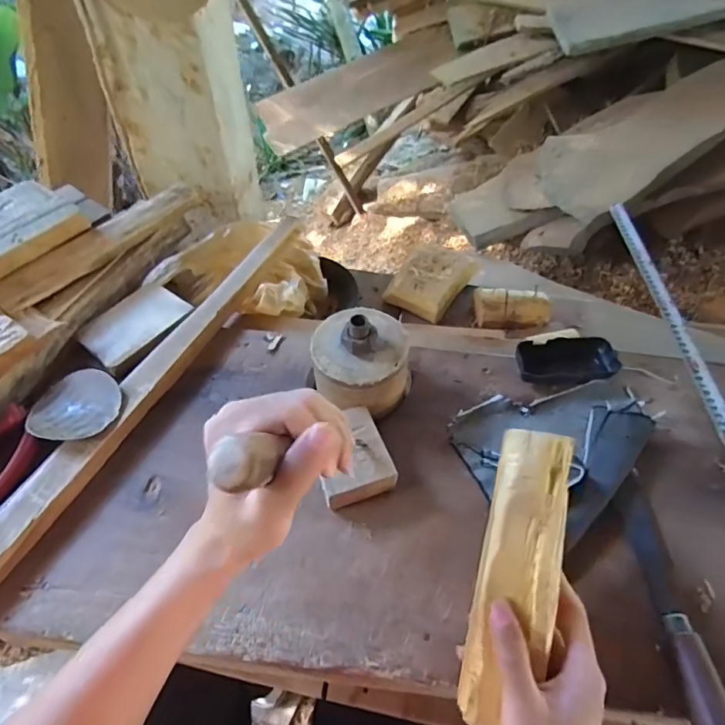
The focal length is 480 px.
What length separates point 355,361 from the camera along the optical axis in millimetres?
480

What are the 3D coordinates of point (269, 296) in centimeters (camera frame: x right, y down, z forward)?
(-11.9, -8.4, 61.2)

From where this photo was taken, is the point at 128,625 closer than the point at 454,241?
Yes

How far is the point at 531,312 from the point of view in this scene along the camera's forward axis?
2.314 feet

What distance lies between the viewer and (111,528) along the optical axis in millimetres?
455

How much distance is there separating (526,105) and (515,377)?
5.926 feet

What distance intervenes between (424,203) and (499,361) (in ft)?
5.285

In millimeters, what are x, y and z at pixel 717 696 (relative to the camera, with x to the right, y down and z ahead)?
(257, 242, 346)

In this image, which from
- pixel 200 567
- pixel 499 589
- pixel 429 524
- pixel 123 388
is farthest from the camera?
pixel 123 388

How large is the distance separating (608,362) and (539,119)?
1855 millimetres

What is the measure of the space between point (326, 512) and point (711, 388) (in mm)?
448

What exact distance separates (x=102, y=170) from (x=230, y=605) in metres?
0.826

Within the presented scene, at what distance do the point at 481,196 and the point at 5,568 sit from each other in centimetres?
156.6

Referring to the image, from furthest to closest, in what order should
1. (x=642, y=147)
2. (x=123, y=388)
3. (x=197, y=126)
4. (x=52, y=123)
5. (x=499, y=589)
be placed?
(x=642, y=147), (x=52, y=123), (x=197, y=126), (x=123, y=388), (x=499, y=589)

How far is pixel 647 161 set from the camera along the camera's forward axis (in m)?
1.907

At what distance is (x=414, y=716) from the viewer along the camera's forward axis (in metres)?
0.440

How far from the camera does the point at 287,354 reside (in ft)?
1.910

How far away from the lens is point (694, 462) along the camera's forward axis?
481mm

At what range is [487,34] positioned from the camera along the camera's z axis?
1850mm

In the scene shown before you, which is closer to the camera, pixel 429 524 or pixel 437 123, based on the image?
pixel 429 524

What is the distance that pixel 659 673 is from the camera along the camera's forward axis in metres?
0.373

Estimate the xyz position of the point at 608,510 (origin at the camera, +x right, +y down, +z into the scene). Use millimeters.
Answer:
(229, 138, 444)

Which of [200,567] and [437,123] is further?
[437,123]
